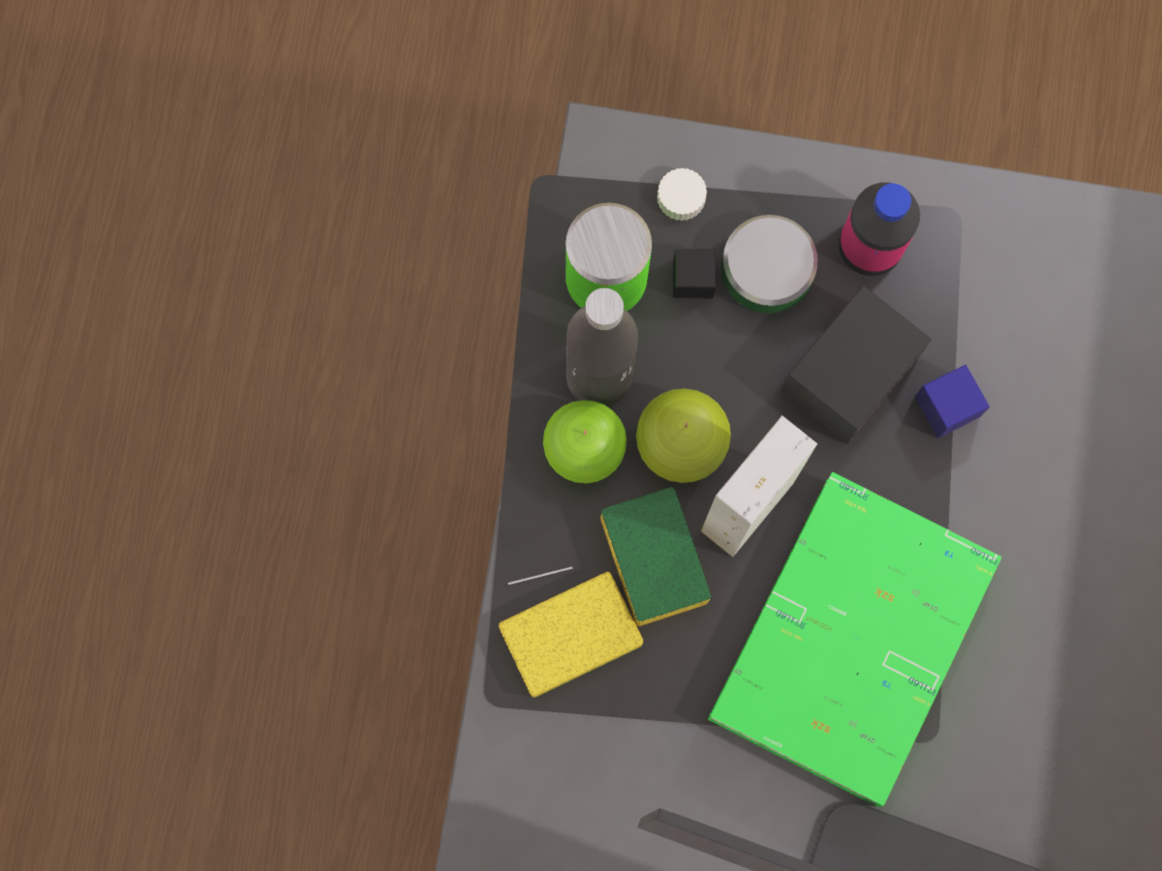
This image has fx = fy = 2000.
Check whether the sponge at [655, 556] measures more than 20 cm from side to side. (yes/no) No
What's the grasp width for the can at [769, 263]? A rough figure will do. 8 cm
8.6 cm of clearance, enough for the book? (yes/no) No
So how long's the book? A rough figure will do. 24 cm
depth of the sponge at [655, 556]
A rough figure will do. 174 cm
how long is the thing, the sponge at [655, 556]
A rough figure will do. 11 cm
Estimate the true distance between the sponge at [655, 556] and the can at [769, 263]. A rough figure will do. 29 cm
